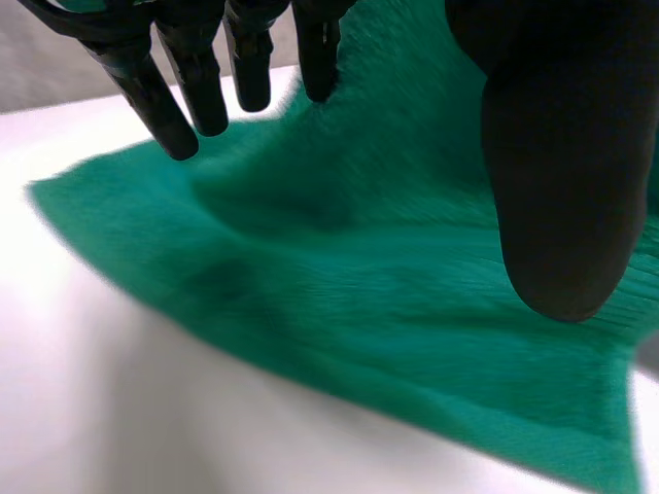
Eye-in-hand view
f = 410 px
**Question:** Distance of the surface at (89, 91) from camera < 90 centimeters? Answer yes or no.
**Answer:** yes

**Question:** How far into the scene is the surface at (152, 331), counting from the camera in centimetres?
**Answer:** Around 19.0 centimeters.

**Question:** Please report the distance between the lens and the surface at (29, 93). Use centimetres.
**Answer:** I'd say 52.6 centimeters.

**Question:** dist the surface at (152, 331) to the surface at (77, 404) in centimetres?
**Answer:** Looks like 4.2 centimeters.

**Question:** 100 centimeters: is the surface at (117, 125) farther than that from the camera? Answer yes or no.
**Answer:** no

